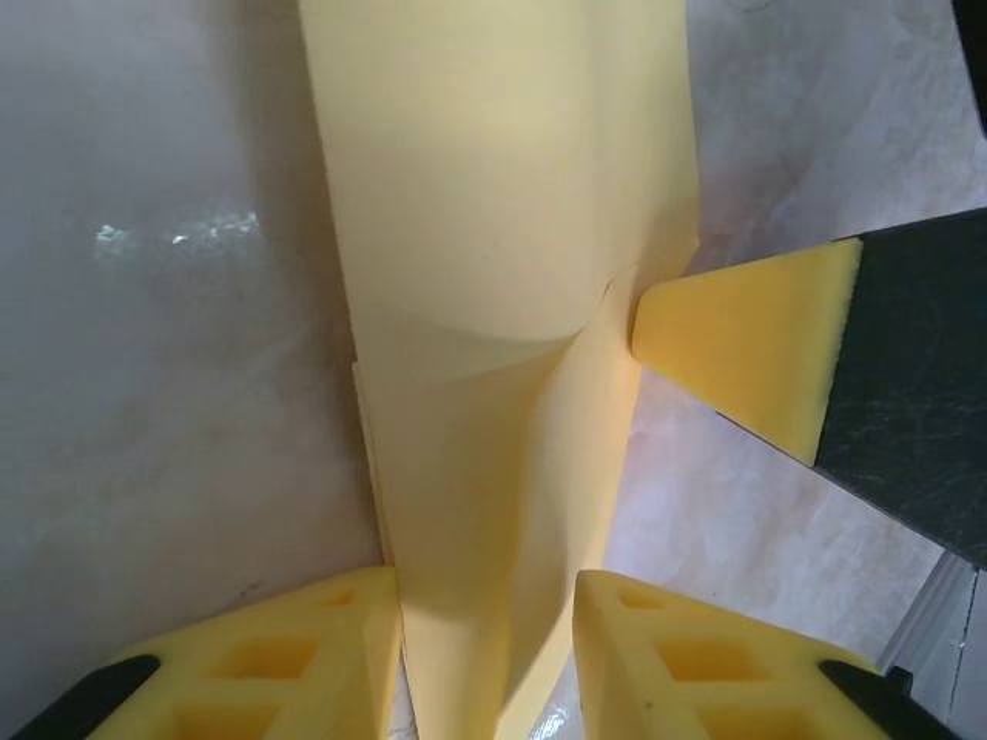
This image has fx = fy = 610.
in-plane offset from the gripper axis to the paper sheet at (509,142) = Right: 0.3 centimeters; up: 6.3 centimeters.
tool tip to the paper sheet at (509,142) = 7.0 centimeters.
